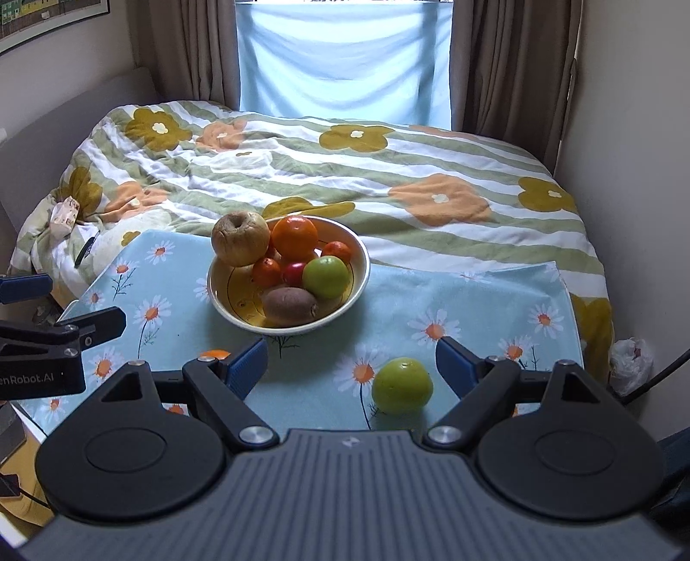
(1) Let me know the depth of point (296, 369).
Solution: Approx. 322 mm
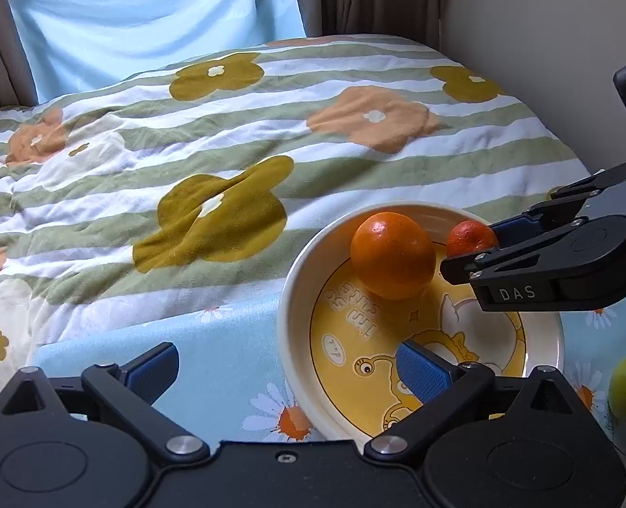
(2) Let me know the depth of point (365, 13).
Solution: Approx. 1109 mm
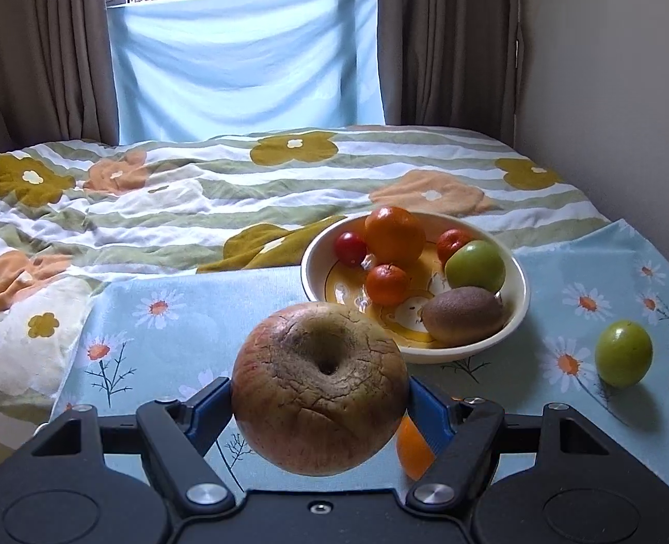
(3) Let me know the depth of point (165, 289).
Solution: Approx. 363 mm
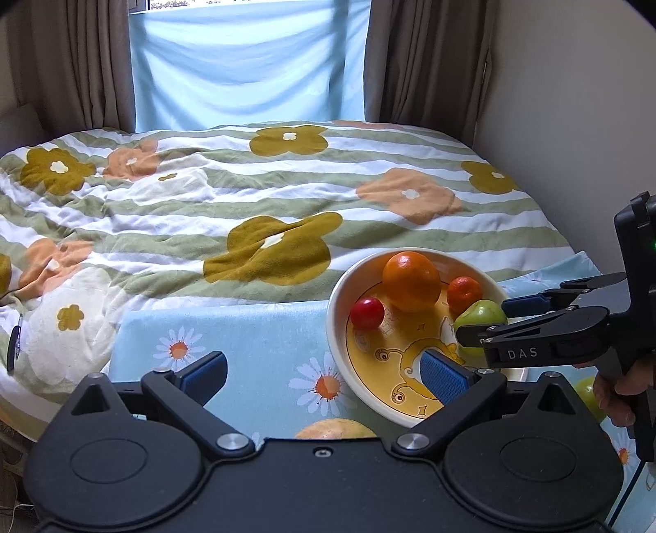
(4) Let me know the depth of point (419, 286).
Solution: Approx. 272 mm
